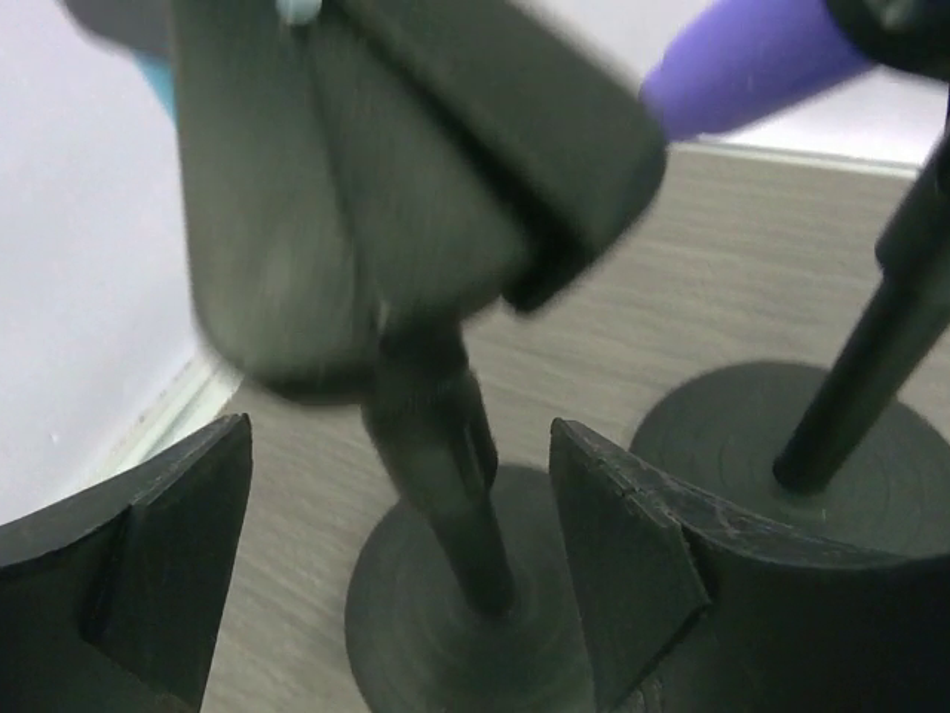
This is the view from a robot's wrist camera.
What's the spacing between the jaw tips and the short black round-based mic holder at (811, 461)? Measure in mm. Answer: Approx. 136 millimeters
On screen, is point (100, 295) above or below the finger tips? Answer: Above
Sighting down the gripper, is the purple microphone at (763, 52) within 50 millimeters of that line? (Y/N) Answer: N
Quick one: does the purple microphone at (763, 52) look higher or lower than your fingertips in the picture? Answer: Higher
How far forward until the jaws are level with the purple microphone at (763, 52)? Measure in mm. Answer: Approx. 49 millimeters
